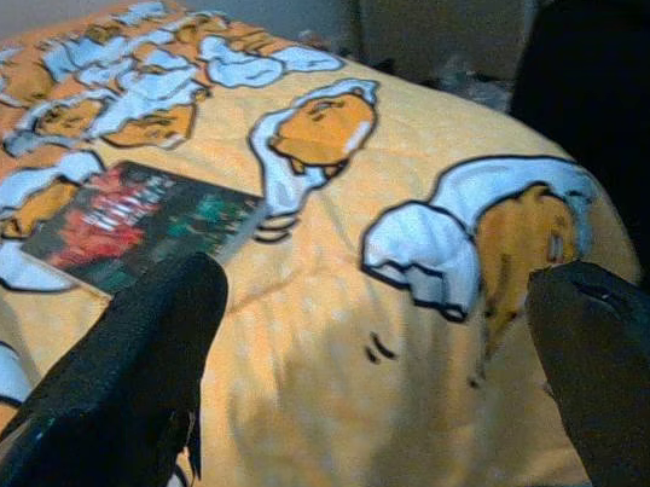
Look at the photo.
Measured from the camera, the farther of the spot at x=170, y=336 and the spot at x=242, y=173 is the spot at x=242, y=173.
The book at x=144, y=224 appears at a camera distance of 47 cm.
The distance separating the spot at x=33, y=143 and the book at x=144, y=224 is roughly 34 cm.
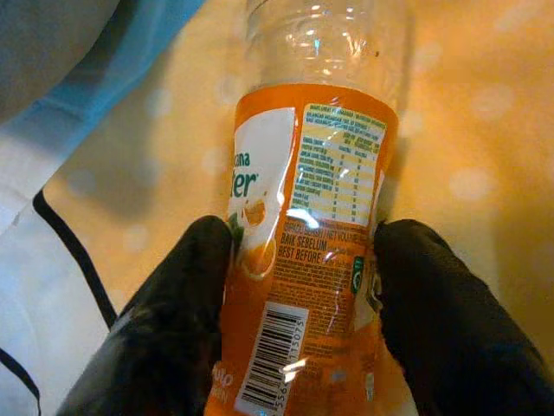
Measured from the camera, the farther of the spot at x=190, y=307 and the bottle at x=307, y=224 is the bottle at x=307, y=224.
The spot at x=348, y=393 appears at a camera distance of 9 cm.
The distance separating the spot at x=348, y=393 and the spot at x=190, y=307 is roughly 5 cm.
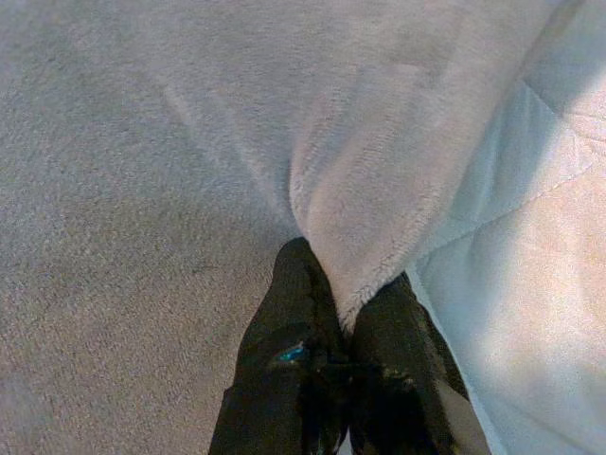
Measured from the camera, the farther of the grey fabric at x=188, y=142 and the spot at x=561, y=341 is the spot at x=561, y=341.
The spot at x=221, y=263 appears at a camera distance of 9 cm.
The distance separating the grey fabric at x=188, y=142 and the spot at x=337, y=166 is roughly 4 cm.
